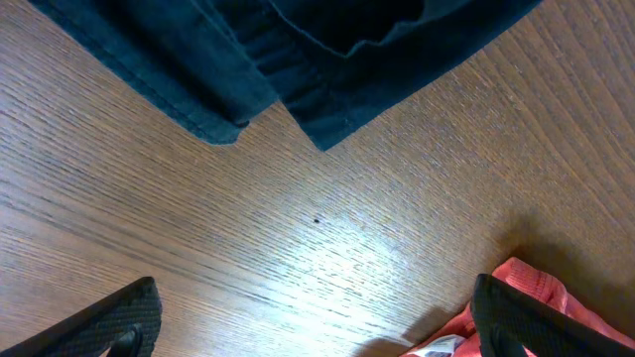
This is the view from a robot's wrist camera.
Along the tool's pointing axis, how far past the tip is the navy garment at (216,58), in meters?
0.025 m or so.
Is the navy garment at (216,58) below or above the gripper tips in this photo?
The navy garment at (216,58) appears above the gripper tips in the photo.
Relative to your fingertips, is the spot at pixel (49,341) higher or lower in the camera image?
The spot at pixel (49,341) is lower in the camera image.
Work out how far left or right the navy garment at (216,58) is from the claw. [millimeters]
About 28 mm to the left, I think.
